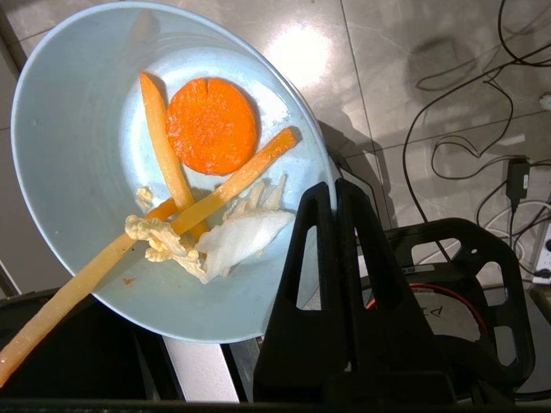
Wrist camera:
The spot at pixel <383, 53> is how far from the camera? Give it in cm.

Roughly 98.2 cm.

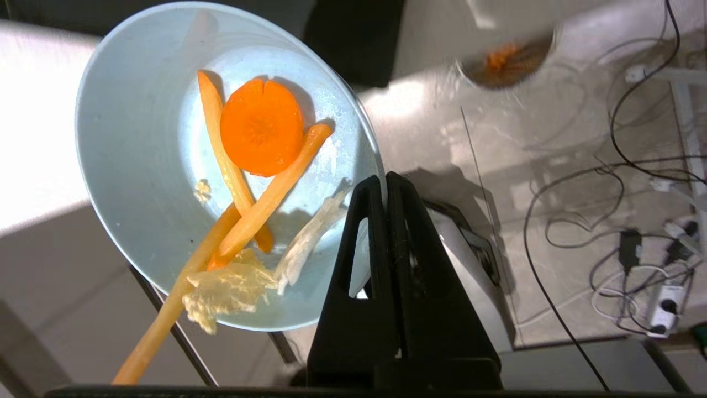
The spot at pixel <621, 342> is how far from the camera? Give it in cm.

Roughly 125.7 cm.

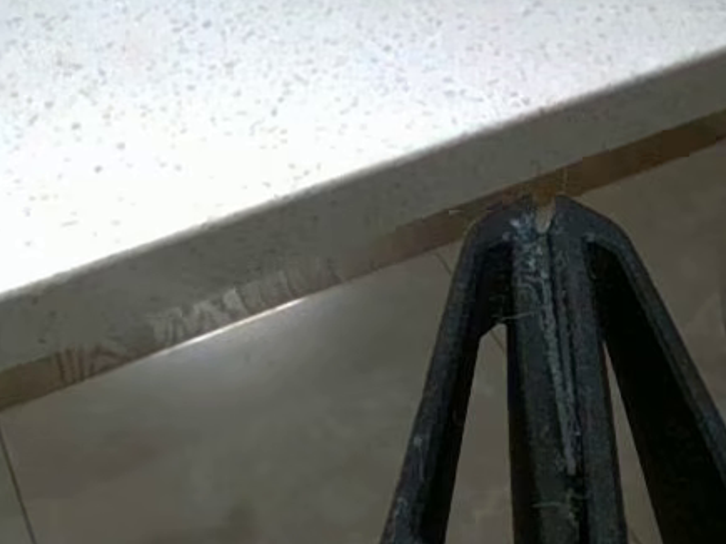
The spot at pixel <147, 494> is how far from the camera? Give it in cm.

Roughly 127.8 cm.

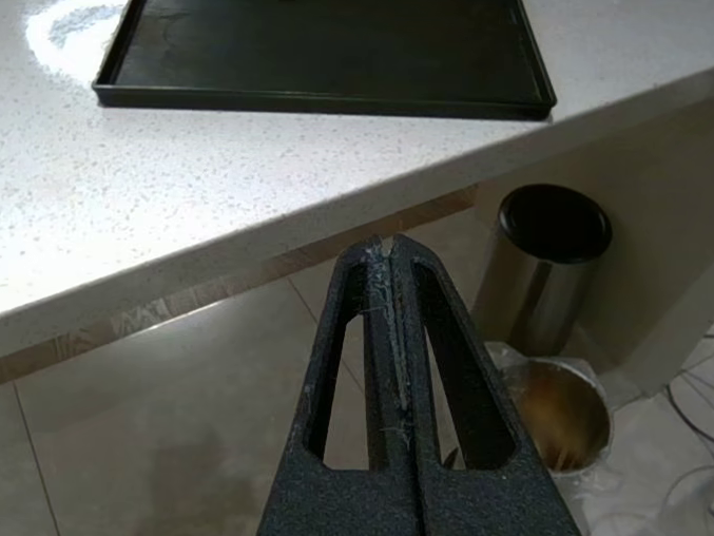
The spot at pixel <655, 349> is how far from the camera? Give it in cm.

Roughly 134.5 cm.

